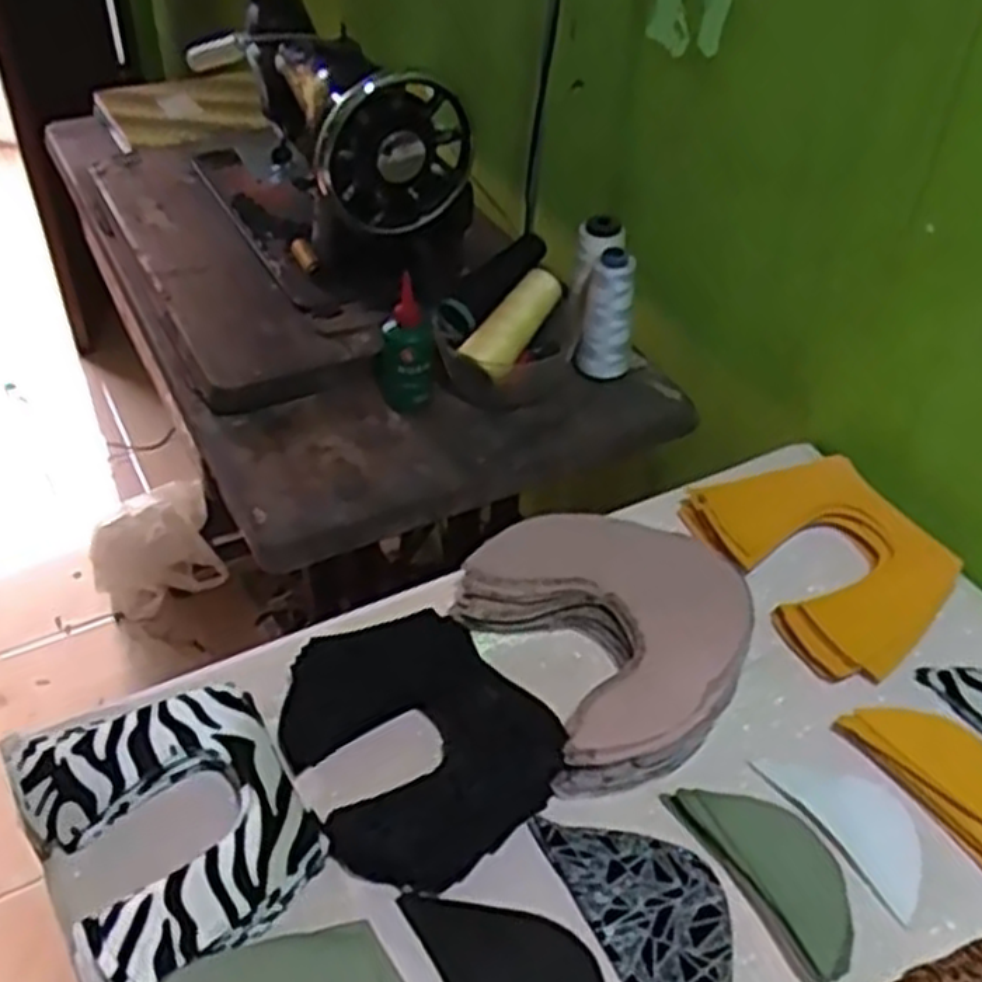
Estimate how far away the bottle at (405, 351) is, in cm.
85.5
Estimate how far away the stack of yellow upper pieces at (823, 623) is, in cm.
70.5
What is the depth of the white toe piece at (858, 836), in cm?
57.5
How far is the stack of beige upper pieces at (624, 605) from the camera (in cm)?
65.6
